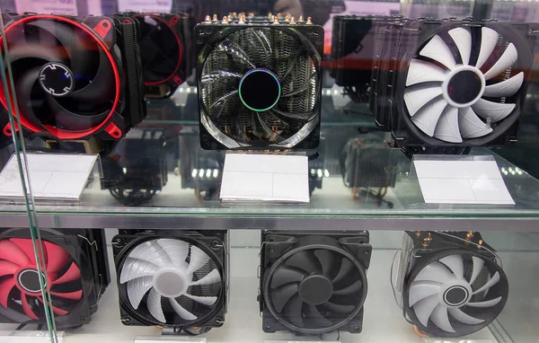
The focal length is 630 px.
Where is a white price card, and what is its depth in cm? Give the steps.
Pixel: (462, 181)
Endpoints: (417, 174), (507, 189)
Span in pixels = √((507 − 417)² + (189 − 174)²) = 91 px
True span ≈ 8.6 cm
Depth = focal length × true span ÷ span in pixels = 630 × 8.6 ÷ 91 = 59.5 cm
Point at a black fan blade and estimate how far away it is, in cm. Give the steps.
Pixel: (70, 45)
Endpoints: (47, 21), (91, 65)
Span in pixels = √((91 − 47)² + (65 − 21)²) = 62 px
True span ≈ 6.0 cm
Depth = focal length × true span ÷ span in pixels = 630 × 6.0 ÷ 62 = 61.0 cm
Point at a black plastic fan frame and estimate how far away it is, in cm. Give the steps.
Pixel: (225, 30)
Endpoints: (193, 39), (321, 104)
Span in pixels = √((321 − 193)² + (104 − 39)²) = 144 px
True span ≈ 13.7 cm
Depth = focal length × true span ÷ span in pixels = 630 × 13.7 ÷ 144 = 59.9 cm
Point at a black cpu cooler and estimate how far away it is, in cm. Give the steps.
Pixel: (259, 84)
Endpoints: (242, 18), (273, 148)
Span in pixels = √((273 − 242)² + (148 − 18)²) = 134 px
True span ≈ 13.2 cm
Depth = focal length × true span ÷ span in pixels = 630 × 13.2 ÷ 134 = 62.1 cm
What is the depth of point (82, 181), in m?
0.588
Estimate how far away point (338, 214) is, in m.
0.587
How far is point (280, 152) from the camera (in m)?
0.632
